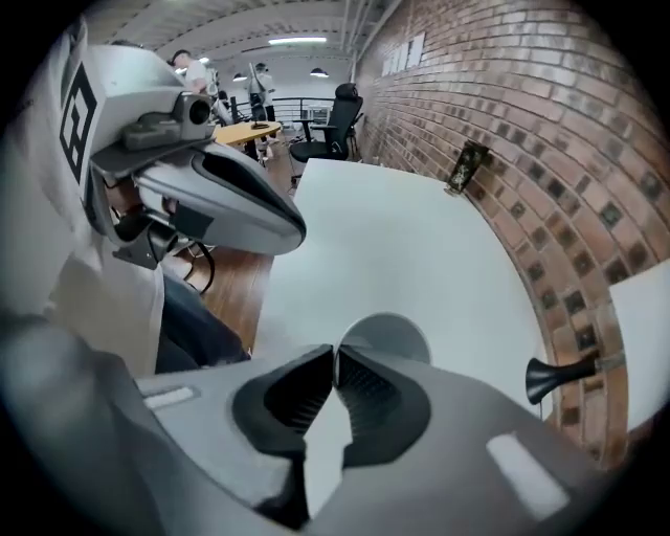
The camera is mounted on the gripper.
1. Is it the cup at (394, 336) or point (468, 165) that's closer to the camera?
The cup at (394, 336) is in front.
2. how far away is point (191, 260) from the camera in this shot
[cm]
I'd say 112.4 cm.
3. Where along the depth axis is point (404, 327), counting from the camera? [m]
Its depth is about 0.122 m.
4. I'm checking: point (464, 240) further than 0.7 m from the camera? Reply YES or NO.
NO.
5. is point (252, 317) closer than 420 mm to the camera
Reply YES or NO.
NO.
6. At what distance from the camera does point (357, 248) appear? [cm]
Around 27.4 cm.
